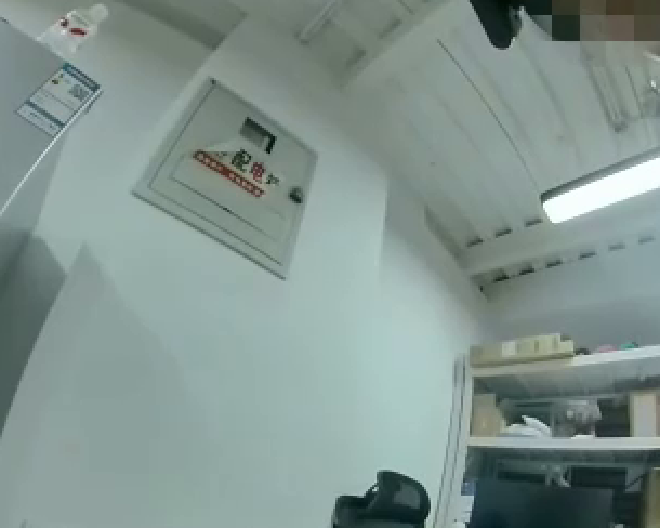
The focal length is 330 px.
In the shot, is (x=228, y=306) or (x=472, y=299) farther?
(x=472, y=299)

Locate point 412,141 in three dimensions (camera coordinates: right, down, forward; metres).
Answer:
(0.486, -0.721, 2.018)

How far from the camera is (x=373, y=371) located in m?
1.425

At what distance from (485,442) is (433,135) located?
5.685ft

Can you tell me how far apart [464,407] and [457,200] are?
4.389ft

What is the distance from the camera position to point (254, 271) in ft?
2.925

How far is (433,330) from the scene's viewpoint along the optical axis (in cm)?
194.0

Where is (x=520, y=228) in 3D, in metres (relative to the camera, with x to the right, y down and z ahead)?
(1.360, -0.309, 2.379)

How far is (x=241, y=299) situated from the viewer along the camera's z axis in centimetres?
82.9

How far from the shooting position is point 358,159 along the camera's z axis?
1492 millimetres

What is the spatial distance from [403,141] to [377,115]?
276 millimetres

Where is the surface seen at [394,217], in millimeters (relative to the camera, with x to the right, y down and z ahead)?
(374, -273, 2004)

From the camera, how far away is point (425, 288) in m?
2.005

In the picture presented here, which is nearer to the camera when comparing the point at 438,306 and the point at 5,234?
the point at 5,234

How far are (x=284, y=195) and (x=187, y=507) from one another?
93.5 cm

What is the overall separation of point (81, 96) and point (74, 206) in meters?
0.539

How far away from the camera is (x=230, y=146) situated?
1.001m

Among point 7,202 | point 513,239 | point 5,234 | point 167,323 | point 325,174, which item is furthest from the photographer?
point 513,239

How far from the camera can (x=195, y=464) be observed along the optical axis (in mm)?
582

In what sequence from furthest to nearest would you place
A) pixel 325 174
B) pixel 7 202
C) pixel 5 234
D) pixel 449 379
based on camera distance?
1. pixel 449 379
2. pixel 325 174
3. pixel 5 234
4. pixel 7 202

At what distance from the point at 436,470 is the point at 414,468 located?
0.243m

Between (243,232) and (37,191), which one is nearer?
(37,191)

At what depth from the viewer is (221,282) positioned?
0.808 metres
